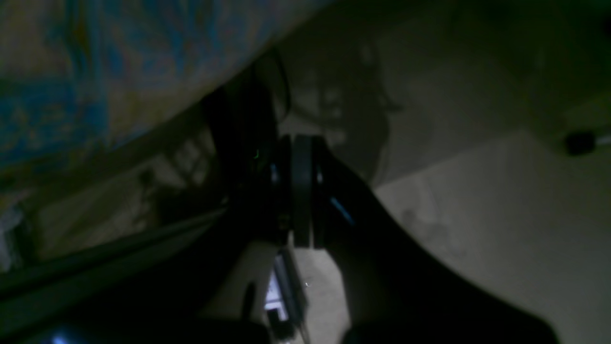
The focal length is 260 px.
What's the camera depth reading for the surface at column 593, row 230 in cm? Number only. 28.6
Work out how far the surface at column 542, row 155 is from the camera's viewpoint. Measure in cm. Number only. 28.8
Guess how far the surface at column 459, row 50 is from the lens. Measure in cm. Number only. 28.9
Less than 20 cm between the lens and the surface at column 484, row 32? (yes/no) no
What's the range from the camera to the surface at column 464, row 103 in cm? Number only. 29.1
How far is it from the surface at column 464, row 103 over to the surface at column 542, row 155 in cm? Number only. 10.3
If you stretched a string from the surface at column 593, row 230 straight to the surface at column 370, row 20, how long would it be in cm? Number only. 34.3
